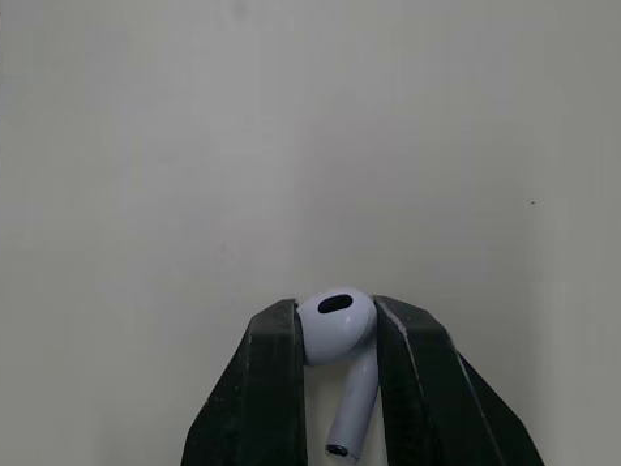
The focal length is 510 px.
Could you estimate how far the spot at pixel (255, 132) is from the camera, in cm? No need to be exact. Its depth is about 11 cm.
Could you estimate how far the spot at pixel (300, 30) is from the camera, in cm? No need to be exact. Its depth is about 11 cm.
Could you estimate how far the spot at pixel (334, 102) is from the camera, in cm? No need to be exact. Its depth is about 11 cm.
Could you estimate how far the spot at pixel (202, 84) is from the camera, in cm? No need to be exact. Its depth is about 11 cm.
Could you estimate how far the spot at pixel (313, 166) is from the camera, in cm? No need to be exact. Its depth is about 11 cm.
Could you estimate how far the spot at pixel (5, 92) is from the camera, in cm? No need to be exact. Its depth is about 11 cm.
